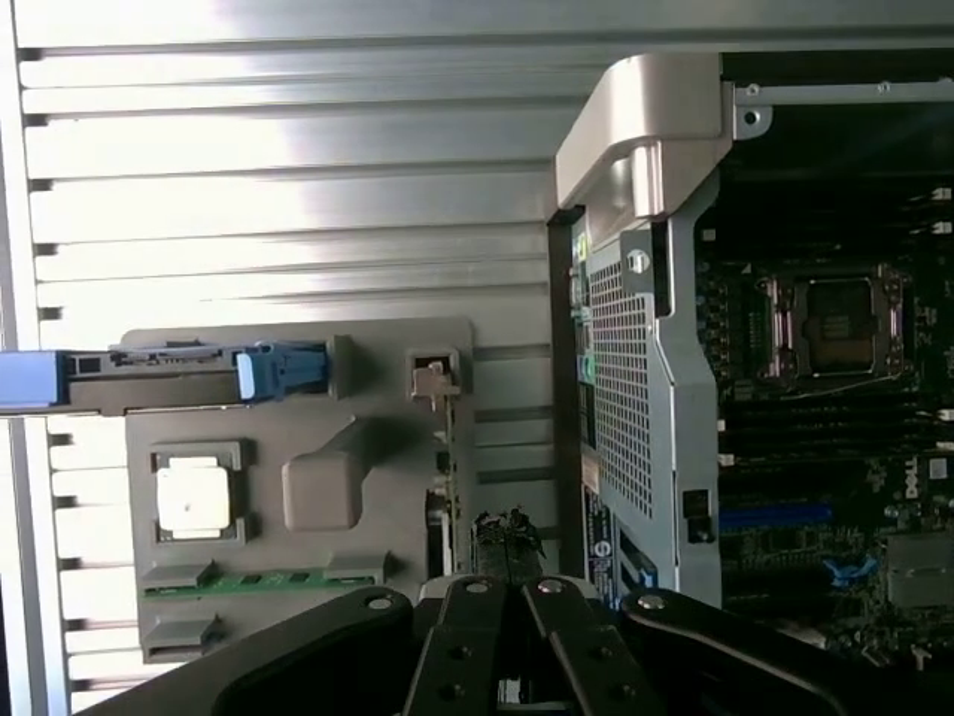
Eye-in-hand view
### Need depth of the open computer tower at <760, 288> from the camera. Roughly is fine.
Depth: 364 mm.

